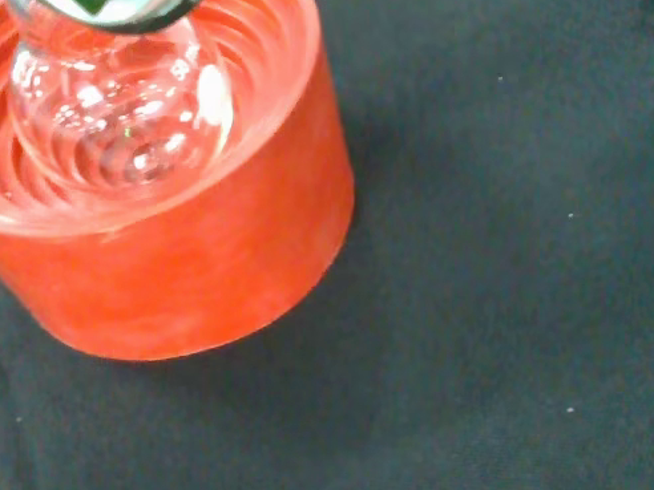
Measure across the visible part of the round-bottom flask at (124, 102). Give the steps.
True span ~ 4.9 cm
Edges: (9, 82), (232, 122)
Span in the image = sqrt((232 - 9)**2 + (122 - 82)**2) = 227 px
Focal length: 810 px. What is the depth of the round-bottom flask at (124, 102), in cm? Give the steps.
Depth = focal length * true span / span in the image = 810 * 4.9 / 227 = 17.5 cm
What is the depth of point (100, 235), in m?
0.153
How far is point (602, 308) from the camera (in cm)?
17.6
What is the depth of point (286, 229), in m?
0.175
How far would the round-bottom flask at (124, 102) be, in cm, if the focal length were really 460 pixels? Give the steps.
Depth = focal length * true span / span in the image = 460 * 4.9 / 227 = 9.9 cm
